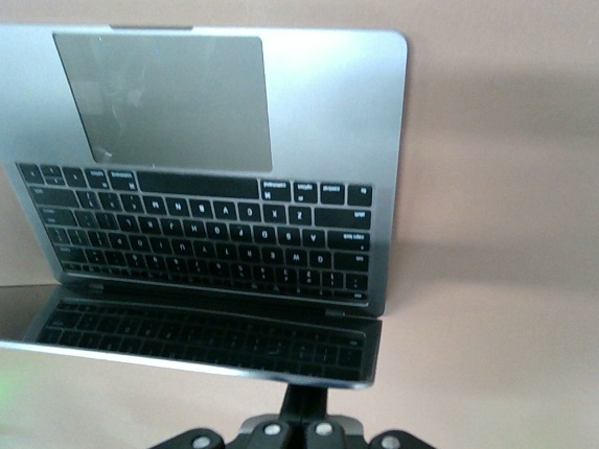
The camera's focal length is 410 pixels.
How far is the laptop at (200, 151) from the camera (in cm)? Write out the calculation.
Real size ≈ 21.8 cm
Endpoints: (197, 370), (203, 27)
Apparent size = √((203 - 197)² + (370 - 27)²) = 343 px
Distance = focal length · real size / apparent size = 410 · 21.8 / 343 = 26.1 cm
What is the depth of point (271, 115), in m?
0.26
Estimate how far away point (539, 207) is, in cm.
27.1
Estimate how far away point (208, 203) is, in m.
0.30
